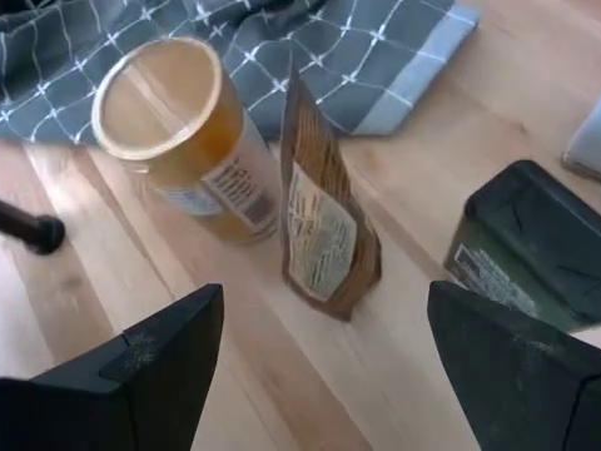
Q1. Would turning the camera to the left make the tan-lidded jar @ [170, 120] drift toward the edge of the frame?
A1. No

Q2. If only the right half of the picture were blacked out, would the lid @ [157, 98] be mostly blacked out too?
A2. No

